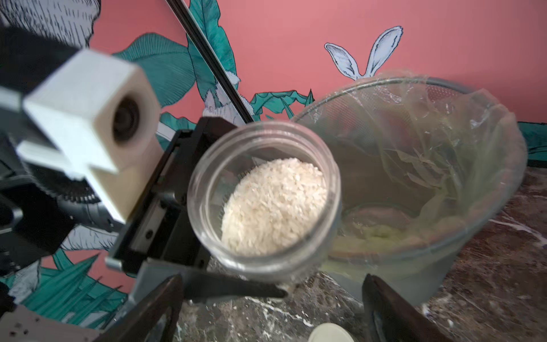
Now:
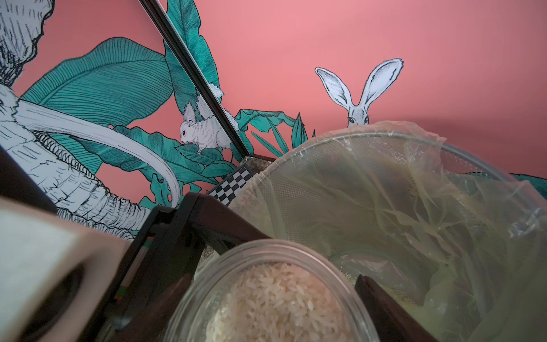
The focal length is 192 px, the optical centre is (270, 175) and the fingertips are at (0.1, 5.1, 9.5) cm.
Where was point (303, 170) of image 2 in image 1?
[318, 123]
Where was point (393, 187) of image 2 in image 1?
[394, 129]
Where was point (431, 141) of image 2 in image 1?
[420, 79]
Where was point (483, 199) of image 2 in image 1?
[456, 113]
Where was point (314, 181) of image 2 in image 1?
[327, 132]
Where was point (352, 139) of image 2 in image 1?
[359, 90]
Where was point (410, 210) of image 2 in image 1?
[409, 147]
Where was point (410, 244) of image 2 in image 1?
[412, 181]
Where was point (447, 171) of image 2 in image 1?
[434, 101]
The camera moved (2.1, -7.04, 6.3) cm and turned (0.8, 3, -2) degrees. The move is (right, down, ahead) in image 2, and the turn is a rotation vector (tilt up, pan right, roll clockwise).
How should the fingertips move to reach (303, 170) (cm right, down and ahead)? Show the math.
In image 1: (318, 123)
Lens distortion: small, but non-square pixels can throw off triangulation
Estimated depth: about 27.4 cm
Right of the camera = (x - centre x) * depth / focal length = (303 - 270) * 27.4 / 192 = 4.7 cm
Down from the camera = (y - centre y) * depth / focal length = (170 - 175) * 27.4 / 192 = -0.7 cm
Offset = (right, down, depth) - fingertips = (4.7, -0.7, 27.4) - (0.1, 5.1, 9.5) = (4.6, -5.8, 17.9) cm
Between the fingers? no
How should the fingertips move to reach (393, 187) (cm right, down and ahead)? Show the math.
In image 1: (394, 129)
Lens distortion: small, but non-square pixels can throw off triangulation
Estimated depth: about 23.0 cm
Right of the camera = (x - centre x) * depth / focal length = (393 - 270) * 23.0 / 192 = 14.7 cm
Down from the camera = (y - centre y) * depth / focal length = (187 - 175) * 23.0 / 192 = 1.4 cm
Offset = (right, down, depth) - fingertips = (14.7, 1.4, 23.0) - (0.1, 5.1, 9.5) = (14.6, -3.7, 13.5) cm
Between the fingers? no
